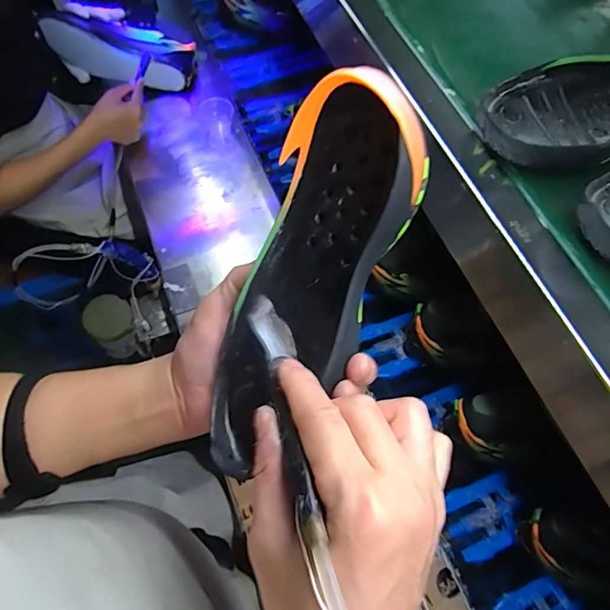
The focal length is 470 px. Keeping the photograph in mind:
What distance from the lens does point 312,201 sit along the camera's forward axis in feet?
0.956

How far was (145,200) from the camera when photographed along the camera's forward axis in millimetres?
967

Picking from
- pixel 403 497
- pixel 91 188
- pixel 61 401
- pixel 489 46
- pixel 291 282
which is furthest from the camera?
pixel 91 188

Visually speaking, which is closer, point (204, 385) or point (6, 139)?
point (204, 385)

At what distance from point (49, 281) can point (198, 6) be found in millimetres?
810

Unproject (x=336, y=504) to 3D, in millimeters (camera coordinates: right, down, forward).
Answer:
(12, 79, 186)

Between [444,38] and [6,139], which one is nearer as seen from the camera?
[444,38]

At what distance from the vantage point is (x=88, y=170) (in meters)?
1.003

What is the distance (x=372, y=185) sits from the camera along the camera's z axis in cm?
26.6

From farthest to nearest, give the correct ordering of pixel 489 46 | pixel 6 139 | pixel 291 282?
pixel 6 139, pixel 489 46, pixel 291 282

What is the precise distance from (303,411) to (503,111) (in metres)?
0.348

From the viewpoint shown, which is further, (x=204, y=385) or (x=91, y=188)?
(x=91, y=188)

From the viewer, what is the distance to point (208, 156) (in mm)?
923

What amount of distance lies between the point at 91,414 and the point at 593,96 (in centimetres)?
51.0

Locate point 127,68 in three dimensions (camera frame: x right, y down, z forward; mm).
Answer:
(-353, -472, 933)

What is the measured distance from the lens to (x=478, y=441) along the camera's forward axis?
660 millimetres

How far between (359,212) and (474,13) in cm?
39.0

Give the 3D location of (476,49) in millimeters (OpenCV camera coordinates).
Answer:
(178, -265, 486)

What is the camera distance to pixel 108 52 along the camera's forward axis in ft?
2.970

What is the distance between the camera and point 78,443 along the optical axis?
333mm

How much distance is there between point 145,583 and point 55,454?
0.365 ft

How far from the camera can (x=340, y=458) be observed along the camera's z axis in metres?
0.195

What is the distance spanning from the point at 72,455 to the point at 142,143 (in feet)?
2.565
